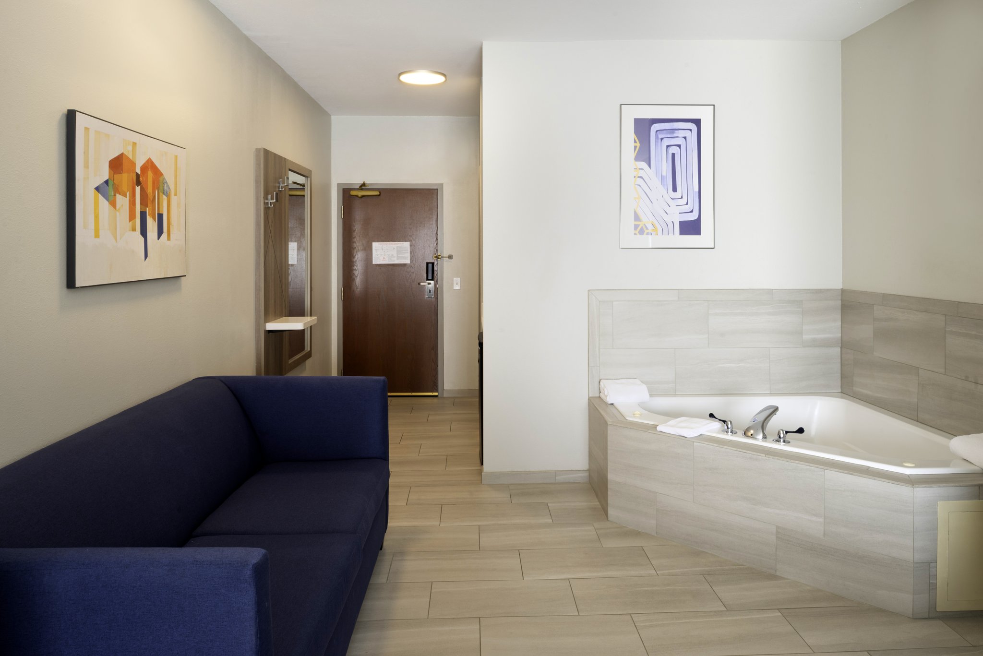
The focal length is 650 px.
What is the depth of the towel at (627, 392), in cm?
395.0
